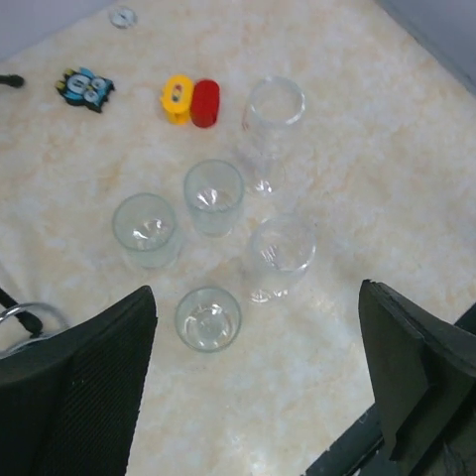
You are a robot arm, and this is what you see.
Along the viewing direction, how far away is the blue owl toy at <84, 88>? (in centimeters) 60.4
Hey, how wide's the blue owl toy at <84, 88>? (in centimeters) 7.1
